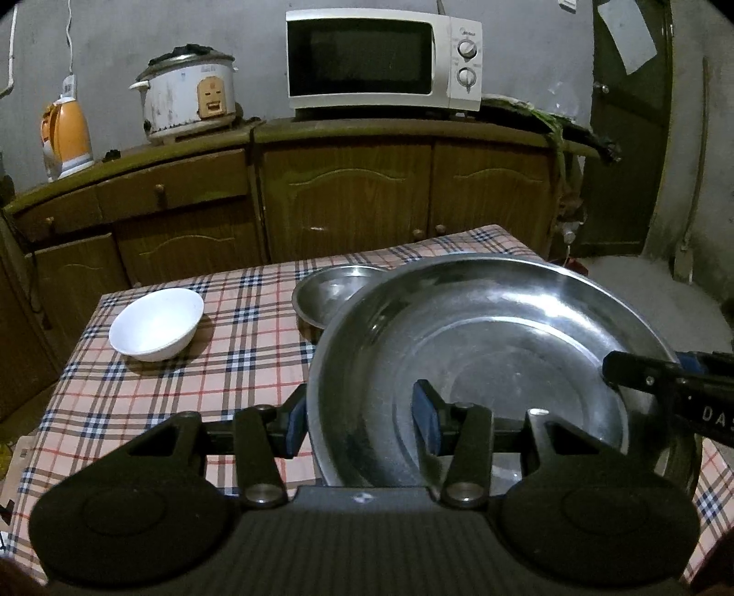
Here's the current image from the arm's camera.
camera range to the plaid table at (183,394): 38 centimeters
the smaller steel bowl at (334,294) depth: 52 centimeters
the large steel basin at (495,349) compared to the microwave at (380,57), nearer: the large steel basin
